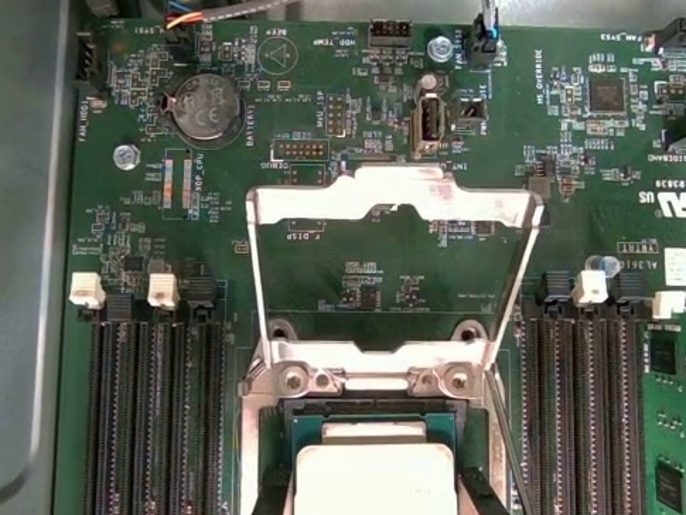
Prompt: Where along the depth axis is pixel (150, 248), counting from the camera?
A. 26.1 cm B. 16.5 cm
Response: B. 16.5 cm

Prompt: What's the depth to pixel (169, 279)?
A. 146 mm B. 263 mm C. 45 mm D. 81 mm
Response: A. 146 mm

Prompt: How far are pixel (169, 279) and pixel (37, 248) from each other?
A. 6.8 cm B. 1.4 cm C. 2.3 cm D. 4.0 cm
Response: D. 4.0 cm

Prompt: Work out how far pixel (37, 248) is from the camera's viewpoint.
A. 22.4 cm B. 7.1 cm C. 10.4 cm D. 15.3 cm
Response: D. 15.3 cm

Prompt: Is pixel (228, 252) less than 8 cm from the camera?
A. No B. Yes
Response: A. No

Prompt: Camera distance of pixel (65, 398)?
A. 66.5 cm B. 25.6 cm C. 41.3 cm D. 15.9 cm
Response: D. 15.9 cm

